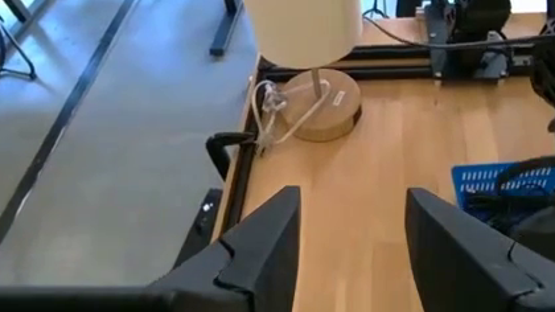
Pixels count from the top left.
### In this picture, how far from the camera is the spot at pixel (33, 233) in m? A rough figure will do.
1.8

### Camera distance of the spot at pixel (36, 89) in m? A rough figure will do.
2.4

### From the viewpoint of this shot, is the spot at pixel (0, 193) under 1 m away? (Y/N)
N

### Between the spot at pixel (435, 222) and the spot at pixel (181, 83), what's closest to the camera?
spot at pixel (435, 222)

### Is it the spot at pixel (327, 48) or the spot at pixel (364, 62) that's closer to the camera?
spot at pixel (327, 48)

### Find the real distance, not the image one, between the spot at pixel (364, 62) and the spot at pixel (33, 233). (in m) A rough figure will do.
1.6

